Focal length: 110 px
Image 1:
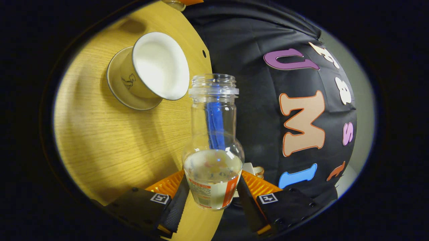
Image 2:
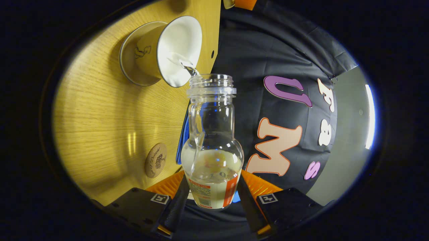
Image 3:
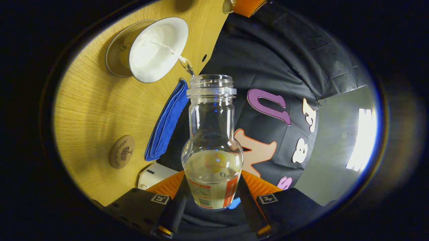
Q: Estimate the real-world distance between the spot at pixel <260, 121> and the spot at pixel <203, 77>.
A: 23.5 inches
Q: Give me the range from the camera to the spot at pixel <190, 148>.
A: 3.5 inches
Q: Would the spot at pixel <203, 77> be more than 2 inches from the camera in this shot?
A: yes
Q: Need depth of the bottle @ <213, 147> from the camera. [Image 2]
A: 3.3 inches
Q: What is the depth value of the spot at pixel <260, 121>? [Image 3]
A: 23.7 inches
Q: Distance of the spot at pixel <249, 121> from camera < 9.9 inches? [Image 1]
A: no
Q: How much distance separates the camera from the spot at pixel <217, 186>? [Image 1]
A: 3.0 inches
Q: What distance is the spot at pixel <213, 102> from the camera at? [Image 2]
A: 3.1 inches
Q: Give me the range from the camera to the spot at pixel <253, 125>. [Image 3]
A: 23.2 inches
